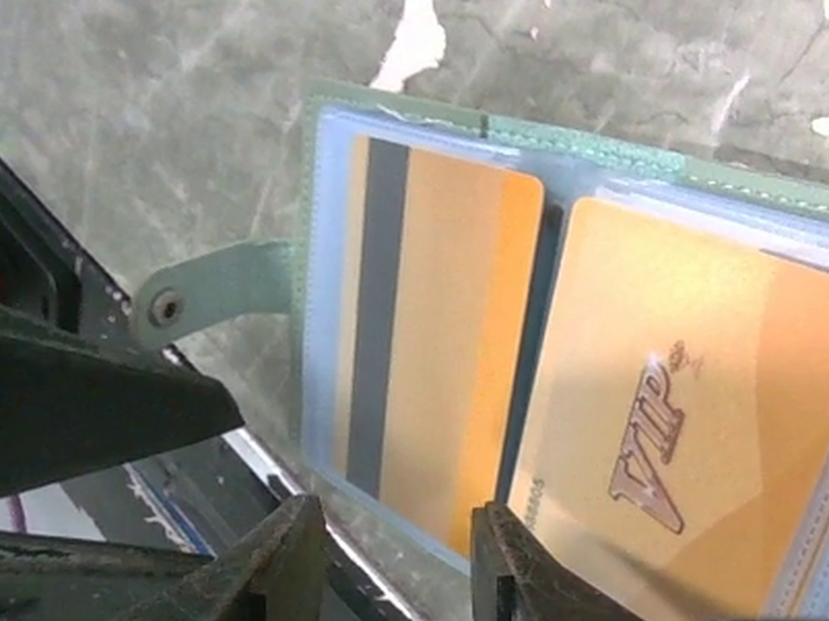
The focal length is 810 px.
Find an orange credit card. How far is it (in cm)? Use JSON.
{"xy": [704, 364], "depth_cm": 13.1}
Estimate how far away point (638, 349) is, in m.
0.139
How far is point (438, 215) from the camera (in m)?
0.165
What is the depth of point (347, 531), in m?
0.235
